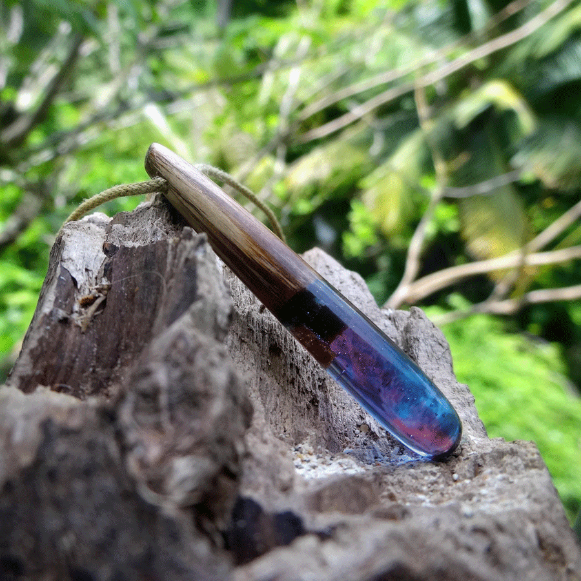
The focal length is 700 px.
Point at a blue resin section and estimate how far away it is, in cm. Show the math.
Position in the image: (373, 369)
Edge pixels: (297, 294), (453, 449)
Apparent size = √((453 - 297)² + (449 - 294)²) = 220 px
True size ≈ 2.9 cm
Depth = focal length · true size / apparent size = 700 · 2.9 / 220 = 9.2 cm
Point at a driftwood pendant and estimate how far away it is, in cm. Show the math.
Position in the image: (315, 311)
Edge pixels: (150, 148), (452, 450)
Apparent size = √((452 - 150)² + (450 - 148)²) = 427 px
True size ≈ 5.8 cm
Depth = focal length · true size / apparent size = 700 · 5.8 / 427 = 9.5 cm
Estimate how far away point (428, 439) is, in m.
0.093
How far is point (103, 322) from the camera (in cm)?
9.1
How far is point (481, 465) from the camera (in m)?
0.091
